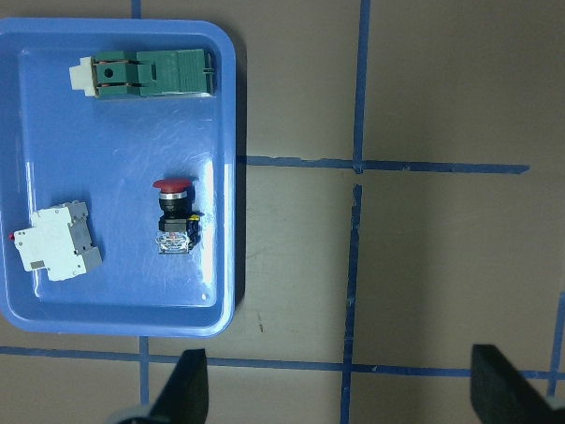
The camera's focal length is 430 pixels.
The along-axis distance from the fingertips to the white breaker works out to 296mm.
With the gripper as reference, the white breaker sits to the left.
